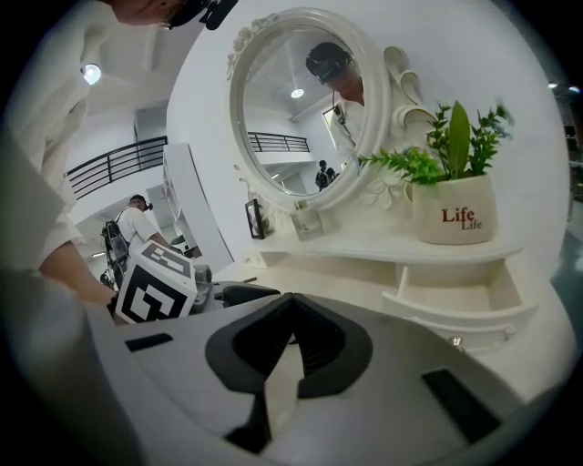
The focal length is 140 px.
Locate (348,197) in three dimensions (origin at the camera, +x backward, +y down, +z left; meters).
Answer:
(-0.296, -0.070, -0.123)

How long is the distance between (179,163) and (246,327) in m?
1.616

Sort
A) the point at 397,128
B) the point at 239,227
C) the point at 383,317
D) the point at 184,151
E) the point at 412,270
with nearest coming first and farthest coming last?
the point at 383,317
the point at 412,270
the point at 397,128
the point at 239,227
the point at 184,151

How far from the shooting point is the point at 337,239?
276 mm

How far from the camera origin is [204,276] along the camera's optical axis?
14.1cm

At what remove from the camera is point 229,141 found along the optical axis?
1.573 feet

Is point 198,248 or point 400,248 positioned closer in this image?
point 400,248

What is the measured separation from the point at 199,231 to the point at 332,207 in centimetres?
129.3

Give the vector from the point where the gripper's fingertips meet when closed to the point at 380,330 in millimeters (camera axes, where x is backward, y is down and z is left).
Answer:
(52, 0, -52)

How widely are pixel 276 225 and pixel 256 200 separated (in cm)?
12.1

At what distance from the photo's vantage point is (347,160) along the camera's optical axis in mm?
269

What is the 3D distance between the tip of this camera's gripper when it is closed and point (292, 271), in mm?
303

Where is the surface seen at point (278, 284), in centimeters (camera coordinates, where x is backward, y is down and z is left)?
(-36.3, 15.4, 4.4)

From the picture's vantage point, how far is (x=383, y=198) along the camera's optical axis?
0.249 m

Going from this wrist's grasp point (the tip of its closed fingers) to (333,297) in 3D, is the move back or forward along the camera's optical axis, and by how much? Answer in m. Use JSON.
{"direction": "forward", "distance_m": 0.141}

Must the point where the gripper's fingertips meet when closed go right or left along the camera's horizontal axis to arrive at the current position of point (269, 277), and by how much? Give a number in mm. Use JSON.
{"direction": "left", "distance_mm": 72}

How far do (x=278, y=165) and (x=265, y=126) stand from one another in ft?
5.209

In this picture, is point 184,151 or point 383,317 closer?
point 383,317

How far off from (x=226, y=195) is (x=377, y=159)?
876 mm

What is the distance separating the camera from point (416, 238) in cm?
16.3

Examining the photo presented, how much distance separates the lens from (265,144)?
5.009m

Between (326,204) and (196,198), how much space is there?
133.2cm

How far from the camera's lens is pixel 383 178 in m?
0.234

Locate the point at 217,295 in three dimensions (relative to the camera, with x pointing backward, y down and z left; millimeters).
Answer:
(-152, 85, 98)

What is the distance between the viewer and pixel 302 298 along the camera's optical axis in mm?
96

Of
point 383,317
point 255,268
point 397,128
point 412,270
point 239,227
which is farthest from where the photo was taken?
point 239,227

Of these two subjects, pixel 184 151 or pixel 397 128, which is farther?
pixel 184 151
